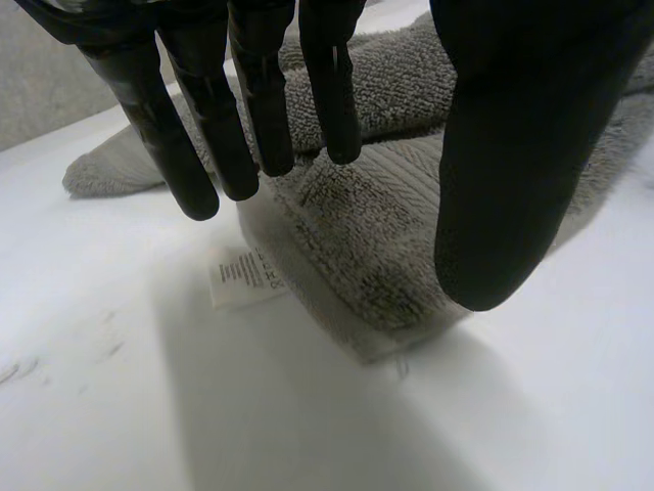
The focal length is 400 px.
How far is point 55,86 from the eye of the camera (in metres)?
0.59

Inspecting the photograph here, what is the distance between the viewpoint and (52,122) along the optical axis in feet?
1.98

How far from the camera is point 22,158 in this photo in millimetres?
523

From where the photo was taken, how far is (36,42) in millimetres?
558

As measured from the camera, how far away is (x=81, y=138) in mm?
527

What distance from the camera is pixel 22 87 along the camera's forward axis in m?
0.57
